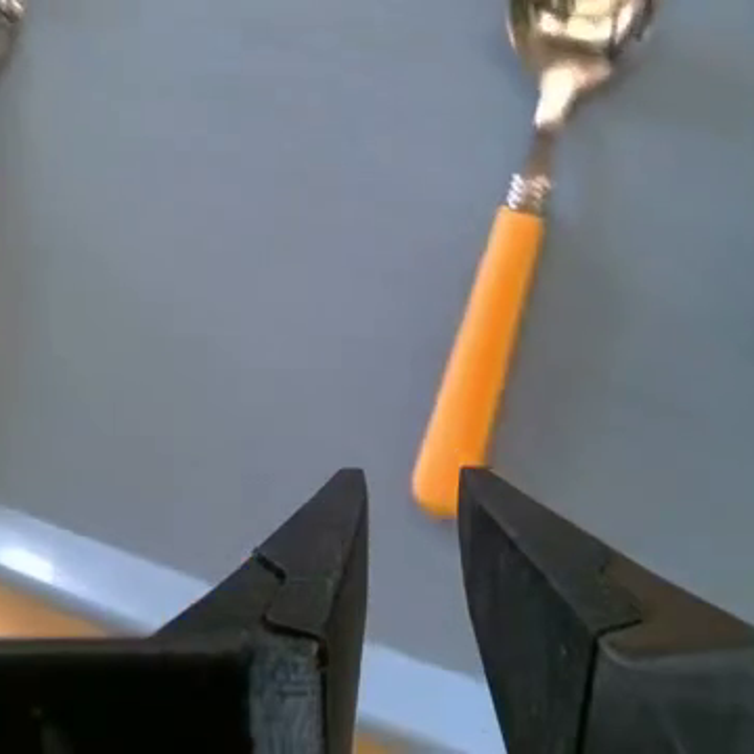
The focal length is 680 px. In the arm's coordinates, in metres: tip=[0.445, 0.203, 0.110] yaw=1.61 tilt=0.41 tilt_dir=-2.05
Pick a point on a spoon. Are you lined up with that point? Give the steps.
Spoon: at (509, 315)
Going straight down, the gripper lands at: (516, 384)
Gap right in the picture: about -0.002 m
Gap up in the picture: about 0.022 m
Picture right, in the arm's axes = (cos(yaw), sin(yaw)) = (cos(1.61), sin(1.61)) = (-0.039, 0.999)
Picture up, in the arm's axes = (-sin(yaw), cos(yaw)) = (-0.999, -0.039)
Move = gap right * picture right + gap up * picture up = -0.002 * (-0.039, 0.999) + 0.022 * (-0.999, -0.039) = (-0.022, -0.003) m
Target = tip + move = (0.445, 0.203) + (-0.022, -0.003) = (0.423, 0.200) m
Distance to move = sqrt((-0.022)^2 + (-0.003)^2) = 0.022 m
Lined up (within 0.02 m)? 0.022 >= 0.02, so no
